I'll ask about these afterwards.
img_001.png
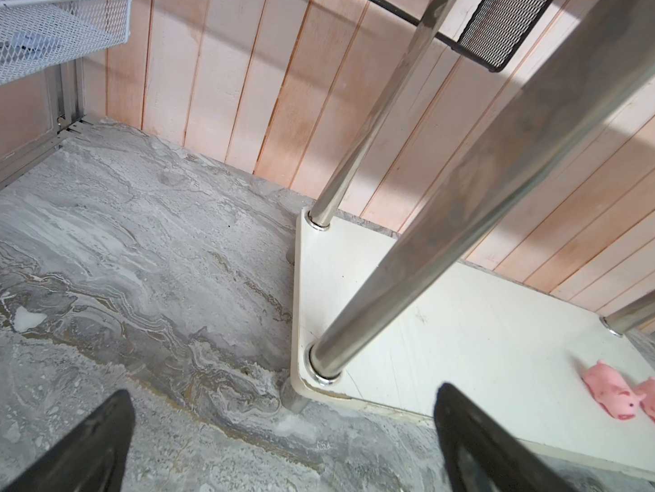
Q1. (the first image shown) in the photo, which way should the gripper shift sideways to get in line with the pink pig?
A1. right

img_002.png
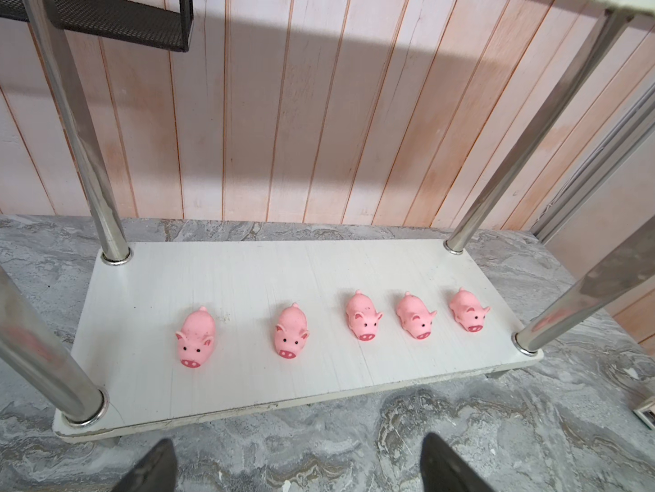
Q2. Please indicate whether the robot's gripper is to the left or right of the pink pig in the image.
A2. right

